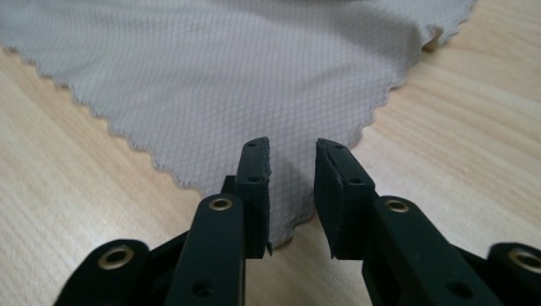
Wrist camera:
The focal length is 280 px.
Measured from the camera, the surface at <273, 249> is 10.4 centimeters away.
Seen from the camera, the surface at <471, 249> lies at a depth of 10.5 centimeters.
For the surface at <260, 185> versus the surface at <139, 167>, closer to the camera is the surface at <260, 185>.
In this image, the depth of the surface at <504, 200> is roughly 11.4 centimeters.
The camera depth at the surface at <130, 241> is 6.2 centimeters.
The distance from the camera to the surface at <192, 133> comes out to 12.5 centimeters.
